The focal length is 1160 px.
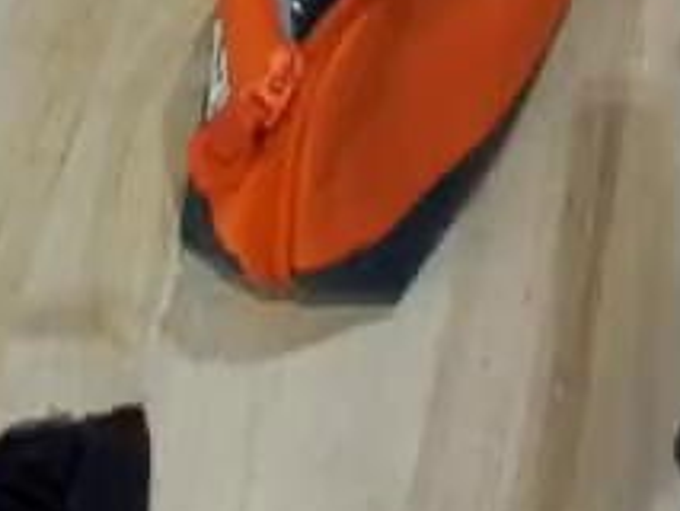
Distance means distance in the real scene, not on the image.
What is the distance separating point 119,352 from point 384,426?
8.8cm

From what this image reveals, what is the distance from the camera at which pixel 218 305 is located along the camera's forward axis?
0.38 m

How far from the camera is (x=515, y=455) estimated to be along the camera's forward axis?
1.167 ft

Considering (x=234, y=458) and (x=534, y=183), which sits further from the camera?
(x=534, y=183)

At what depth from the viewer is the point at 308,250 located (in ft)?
1.11

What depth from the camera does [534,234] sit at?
0.39 meters

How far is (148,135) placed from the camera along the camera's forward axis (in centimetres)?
40.8

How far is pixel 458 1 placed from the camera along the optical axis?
0.35 meters

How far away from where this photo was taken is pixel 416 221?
1.205 ft

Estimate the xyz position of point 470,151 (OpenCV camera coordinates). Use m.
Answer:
(0.040, -0.032, 0.384)

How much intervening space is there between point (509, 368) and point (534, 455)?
28mm

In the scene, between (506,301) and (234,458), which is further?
(506,301)

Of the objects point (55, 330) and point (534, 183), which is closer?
point (55, 330)

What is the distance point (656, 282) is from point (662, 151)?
4.8cm

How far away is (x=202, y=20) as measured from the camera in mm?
430

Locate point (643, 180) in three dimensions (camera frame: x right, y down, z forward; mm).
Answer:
(96, -23, 399)

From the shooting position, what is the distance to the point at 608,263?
1.264 ft

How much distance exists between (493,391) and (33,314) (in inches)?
5.88

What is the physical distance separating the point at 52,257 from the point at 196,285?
0.05 m

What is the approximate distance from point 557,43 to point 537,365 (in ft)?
0.40

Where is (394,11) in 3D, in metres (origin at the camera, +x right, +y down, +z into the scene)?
(0.014, -0.066, 0.332)
